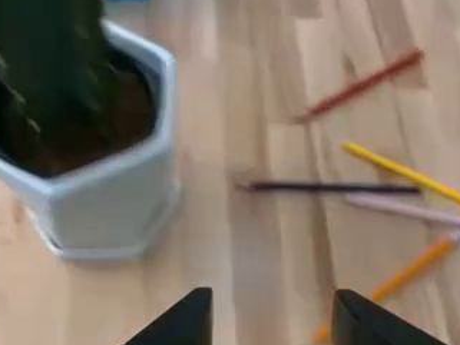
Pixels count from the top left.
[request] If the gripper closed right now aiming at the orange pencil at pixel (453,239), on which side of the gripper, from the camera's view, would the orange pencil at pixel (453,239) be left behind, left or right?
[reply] right
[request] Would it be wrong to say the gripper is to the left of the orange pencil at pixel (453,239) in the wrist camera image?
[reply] no
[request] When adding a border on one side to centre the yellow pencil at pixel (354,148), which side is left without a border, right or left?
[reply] left
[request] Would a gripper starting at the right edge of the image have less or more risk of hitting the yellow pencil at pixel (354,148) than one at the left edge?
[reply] more
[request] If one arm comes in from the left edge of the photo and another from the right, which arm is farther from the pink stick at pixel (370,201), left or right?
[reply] left
